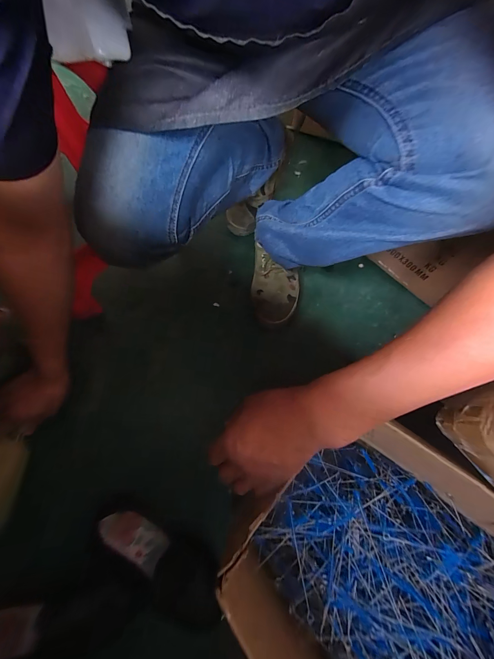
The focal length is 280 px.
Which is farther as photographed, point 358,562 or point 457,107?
point 358,562

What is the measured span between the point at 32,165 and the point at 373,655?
614 millimetres

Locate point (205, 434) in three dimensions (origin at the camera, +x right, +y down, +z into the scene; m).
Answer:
(-0.080, 0.201, 0.530)

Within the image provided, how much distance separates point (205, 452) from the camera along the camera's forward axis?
20.31 inches

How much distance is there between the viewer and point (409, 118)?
9.43 inches

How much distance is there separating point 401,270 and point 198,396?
1.733 feet

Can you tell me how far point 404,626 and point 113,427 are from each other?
0.509 m

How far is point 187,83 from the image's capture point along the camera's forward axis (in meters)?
0.340

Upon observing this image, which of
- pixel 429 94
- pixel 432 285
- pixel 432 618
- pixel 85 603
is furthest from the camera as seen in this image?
pixel 432 285

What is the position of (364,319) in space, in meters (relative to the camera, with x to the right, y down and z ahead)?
(0.263, -0.023, 0.617)

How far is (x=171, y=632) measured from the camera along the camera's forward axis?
0.386 m

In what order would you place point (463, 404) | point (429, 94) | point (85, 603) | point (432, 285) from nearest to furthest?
point (429, 94)
point (463, 404)
point (85, 603)
point (432, 285)

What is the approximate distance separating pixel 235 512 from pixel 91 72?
68.9cm

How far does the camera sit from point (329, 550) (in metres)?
0.349

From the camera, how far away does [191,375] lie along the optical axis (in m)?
0.577

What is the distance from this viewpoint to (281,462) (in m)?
0.256

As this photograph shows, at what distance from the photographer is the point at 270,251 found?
21.27 inches

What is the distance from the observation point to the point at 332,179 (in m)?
0.392

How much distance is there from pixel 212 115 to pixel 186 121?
2.9 centimetres

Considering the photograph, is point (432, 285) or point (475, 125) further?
point (432, 285)

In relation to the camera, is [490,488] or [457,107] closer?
[457,107]

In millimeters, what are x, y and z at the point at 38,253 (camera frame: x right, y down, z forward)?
(-237, -87, 316)

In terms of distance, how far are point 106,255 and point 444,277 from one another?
598 millimetres
